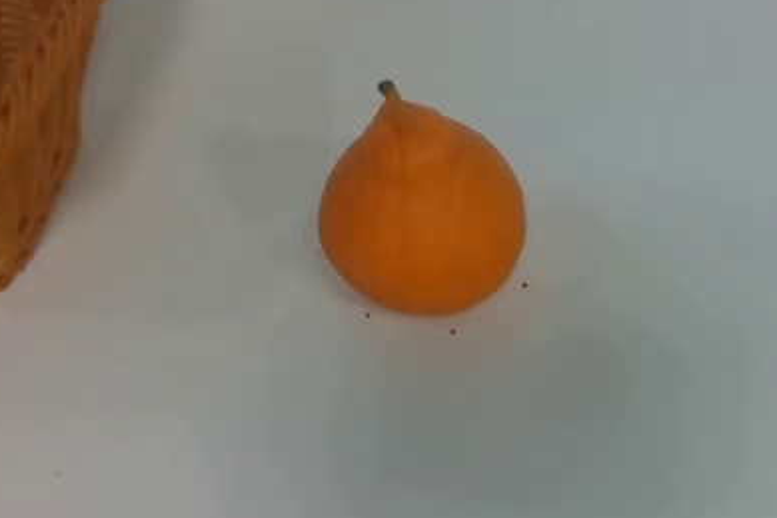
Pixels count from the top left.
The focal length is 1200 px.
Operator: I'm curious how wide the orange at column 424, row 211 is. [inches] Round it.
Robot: 3 in
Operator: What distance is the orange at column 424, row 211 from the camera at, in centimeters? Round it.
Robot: 45 cm
